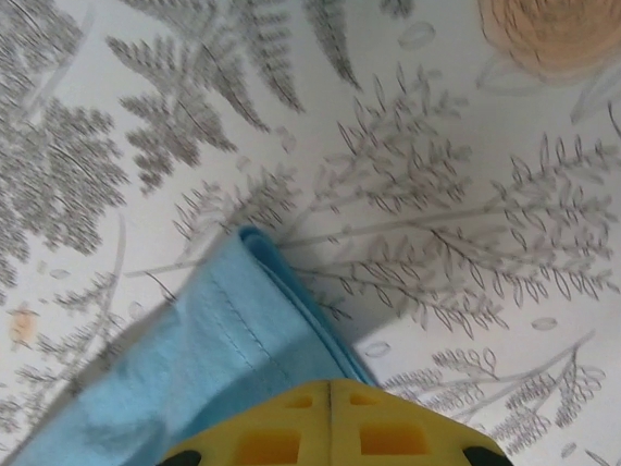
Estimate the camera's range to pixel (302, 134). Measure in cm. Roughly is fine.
13
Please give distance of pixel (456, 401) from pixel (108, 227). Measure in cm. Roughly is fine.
13
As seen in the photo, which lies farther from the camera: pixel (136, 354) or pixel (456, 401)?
pixel (136, 354)
